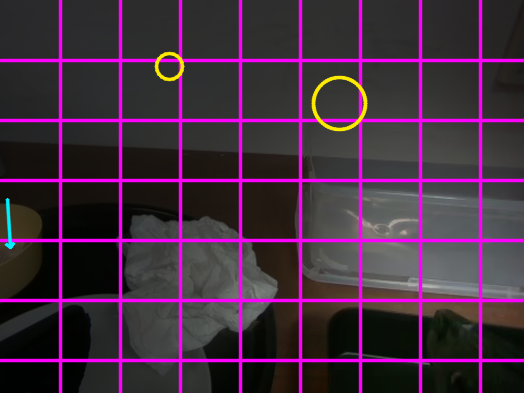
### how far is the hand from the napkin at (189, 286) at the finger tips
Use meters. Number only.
0.194

